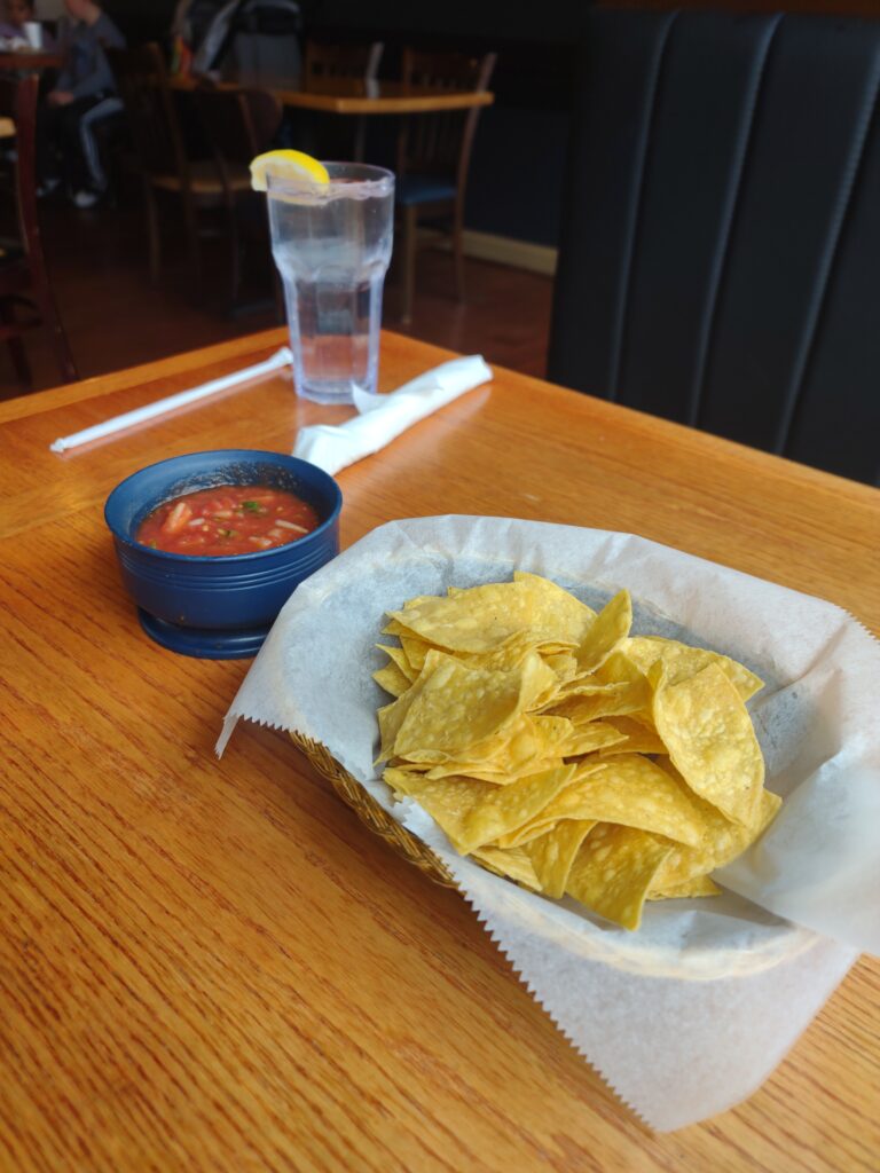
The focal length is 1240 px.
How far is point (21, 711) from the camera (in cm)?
53.6
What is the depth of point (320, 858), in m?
0.483
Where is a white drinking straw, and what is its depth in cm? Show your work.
Pixel: (174, 402)
Edges: (52, 449), (291, 355)
Apparent size = sqrt((291 - 52)**2 + (449 - 355)**2) = 257 px
Actual size ~ 16.3 cm
Depth = focal length * actual size / apparent size = 1240 * 16.3 / 257 = 78.6 cm
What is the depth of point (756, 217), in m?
0.974
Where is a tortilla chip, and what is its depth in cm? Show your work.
Pixel: (499, 616)
Edges: (393, 619), (590, 612)
Apparent size = sqrt((590 - 393)**2 + (619 - 612)**2) = 197 px
Actual size ~ 8.5 cm
Depth = focal length * actual size / apparent size = 1240 * 8.5 / 197 = 53.5 cm
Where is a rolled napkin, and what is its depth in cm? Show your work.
Pixel: (390, 412)
Edges: (303, 457), (486, 363)
Apparent size = sqrt((486 - 303)**2 + (457 - 363)**2) = 206 px
Actual size ~ 12.6 cm
Depth = focal length * actual size / apparent size = 1240 * 12.6 / 206 = 75.8 cm
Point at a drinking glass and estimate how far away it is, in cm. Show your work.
Pixel: (332, 274)
Edges: (332, 163), (335, 402)
Apparent size = sqrt((335 - 332)**2 + (402 - 163)**2) = 239 px
Actual size ~ 15.8 cm
Depth = focal length * actual size / apparent size = 1240 * 15.8 / 239 = 82.0 cm
